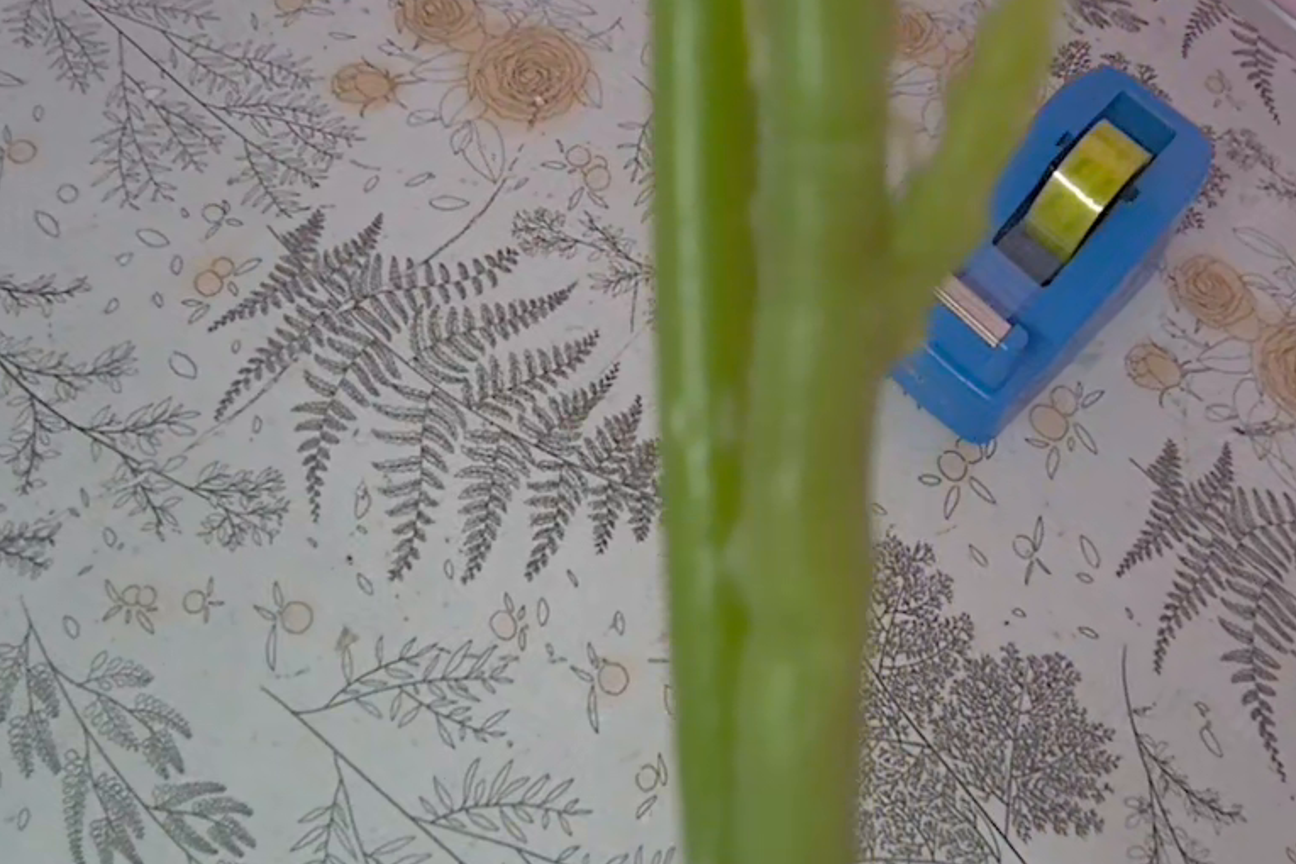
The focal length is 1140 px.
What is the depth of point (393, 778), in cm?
30.2
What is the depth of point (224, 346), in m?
0.350
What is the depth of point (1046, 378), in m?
0.365
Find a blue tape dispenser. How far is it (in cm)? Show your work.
Location: (1103, 173)
Edges: (949, 425), (1156, 93)
Size in pixels = sqrt((1156 - 949)**2 + (425 - 93)**2) = 391 px
Real size ~ 12.6 cm
Depth = focal length * real size / size in pixels = 1140 * 12.6 / 391 = 36.7 cm
